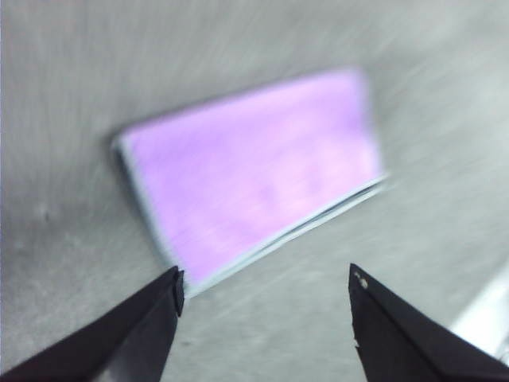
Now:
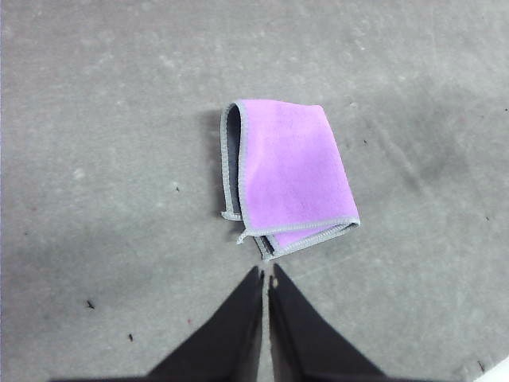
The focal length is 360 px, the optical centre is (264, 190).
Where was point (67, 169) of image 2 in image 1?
out of view
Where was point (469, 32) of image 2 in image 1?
out of view
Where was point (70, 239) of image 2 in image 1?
out of view
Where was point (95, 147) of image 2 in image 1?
out of view
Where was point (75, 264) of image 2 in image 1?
out of view
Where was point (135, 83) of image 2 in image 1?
out of view
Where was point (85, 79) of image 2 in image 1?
out of view
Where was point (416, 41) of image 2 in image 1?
out of view
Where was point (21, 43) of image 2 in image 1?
out of view
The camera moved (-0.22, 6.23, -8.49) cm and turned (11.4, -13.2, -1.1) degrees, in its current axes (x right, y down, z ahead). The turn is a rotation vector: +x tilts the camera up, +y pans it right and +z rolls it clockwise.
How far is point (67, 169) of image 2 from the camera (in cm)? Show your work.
Match in image 1: out of view, so can't triangulate
Depth by eye ≈ 30.2 cm
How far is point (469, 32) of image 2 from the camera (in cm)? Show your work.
Match in image 1: out of view, so can't triangulate
Depth by eye ≈ 55.8 cm
